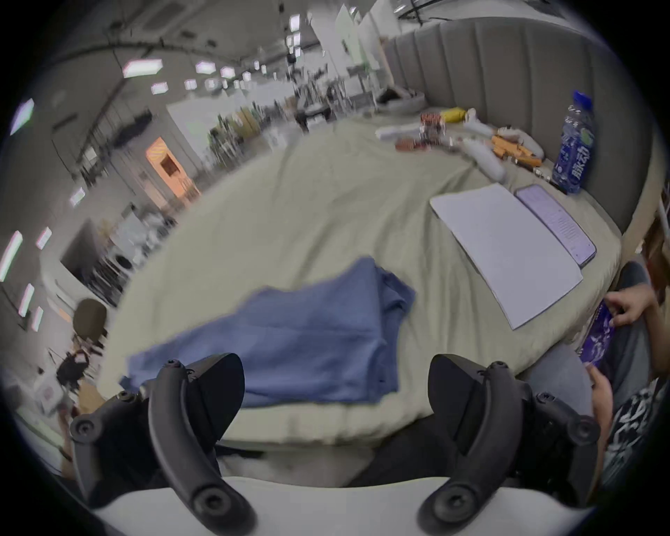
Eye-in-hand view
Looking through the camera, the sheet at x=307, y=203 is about 407 millimetres away.
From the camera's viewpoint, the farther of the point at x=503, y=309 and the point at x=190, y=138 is the point at x=190, y=138.
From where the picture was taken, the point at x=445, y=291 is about 200 millimetres away.
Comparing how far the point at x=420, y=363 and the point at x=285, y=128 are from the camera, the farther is the point at x=285, y=128.
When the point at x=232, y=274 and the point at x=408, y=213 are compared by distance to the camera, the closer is the point at x=408, y=213.
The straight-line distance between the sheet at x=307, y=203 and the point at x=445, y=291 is 322 millimetres.
